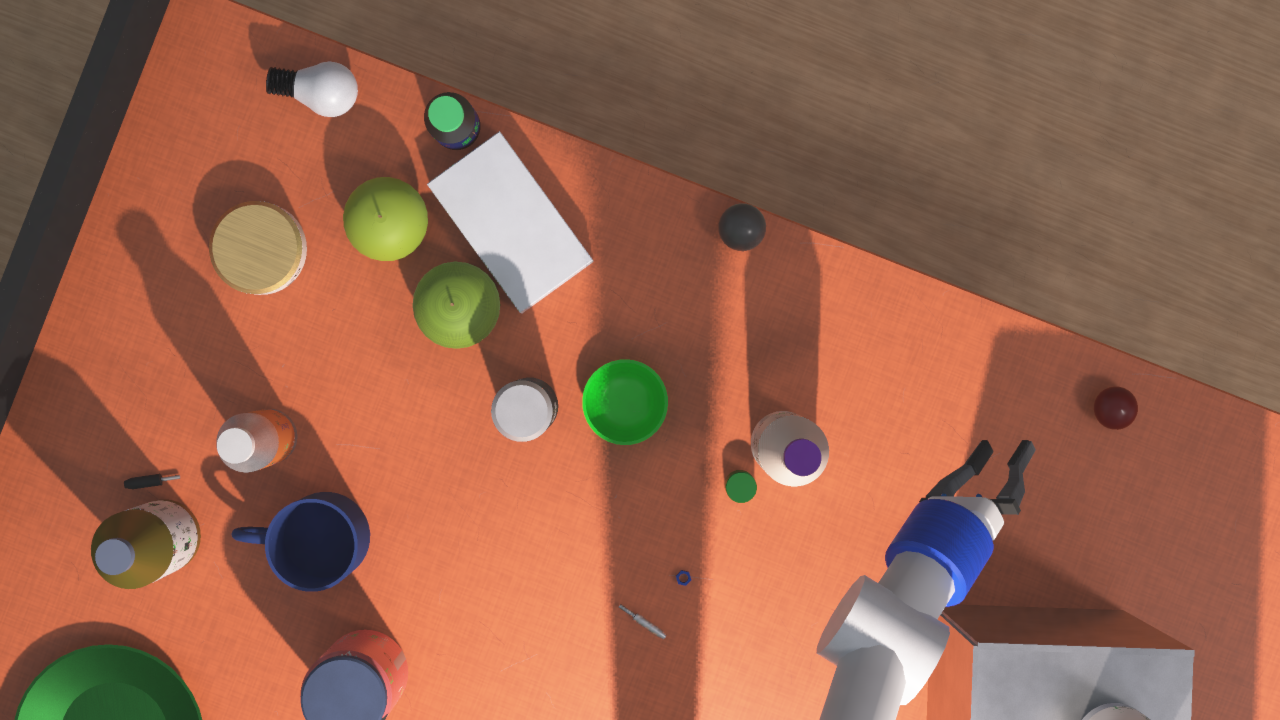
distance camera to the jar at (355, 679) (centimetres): 174
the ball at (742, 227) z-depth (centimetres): 184
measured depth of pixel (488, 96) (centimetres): 276
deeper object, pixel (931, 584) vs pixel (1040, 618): pixel (1040, 618)
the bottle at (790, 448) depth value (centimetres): 165
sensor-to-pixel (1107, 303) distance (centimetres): 276
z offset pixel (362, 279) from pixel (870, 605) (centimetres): 36
